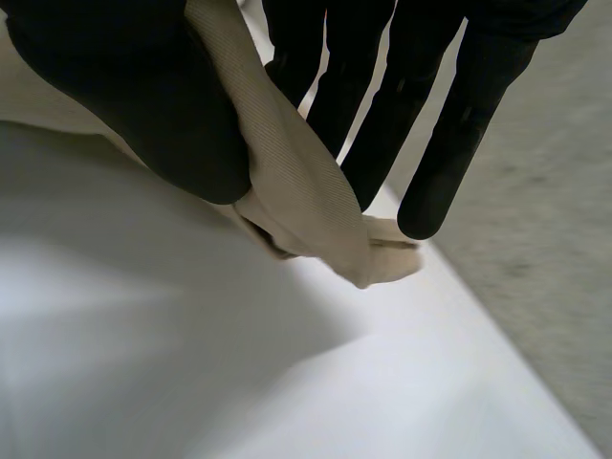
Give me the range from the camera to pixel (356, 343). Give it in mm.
It's roughly 263 mm from the lens.
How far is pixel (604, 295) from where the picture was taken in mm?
Pixel (604, 295) sits about 457 mm away.
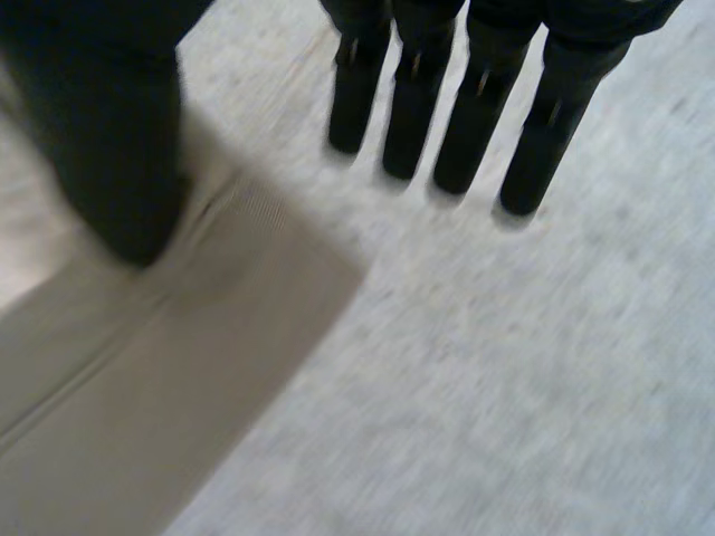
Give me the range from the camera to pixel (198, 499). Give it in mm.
It's roughly 467 mm from the lens.
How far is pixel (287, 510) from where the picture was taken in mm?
Pixel (287, 510) sits about 469 mm away.
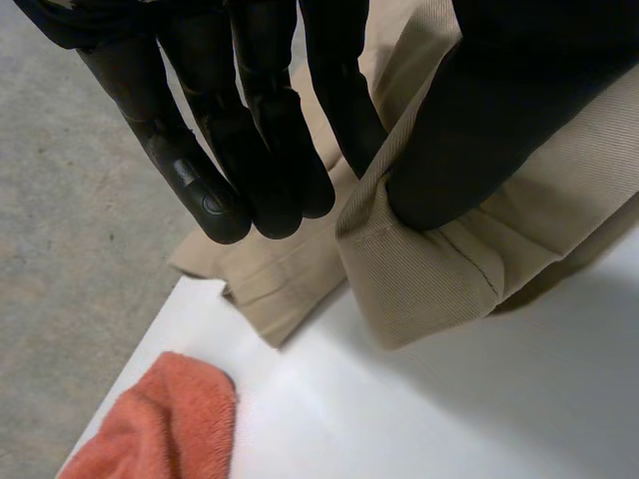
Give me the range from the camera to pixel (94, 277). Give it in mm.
It's roughly 478 mm from the lens.
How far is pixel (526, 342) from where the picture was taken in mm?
Pixel (526, 342) sits about 136 mm away.
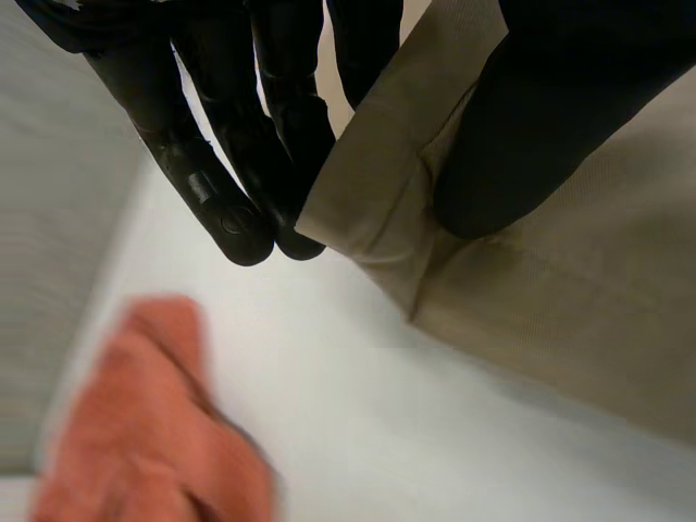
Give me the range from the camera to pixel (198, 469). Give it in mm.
It's roughly 293 mm from the lens.
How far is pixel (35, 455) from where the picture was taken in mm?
Pixel (35, 455) sits about 605 mm away.
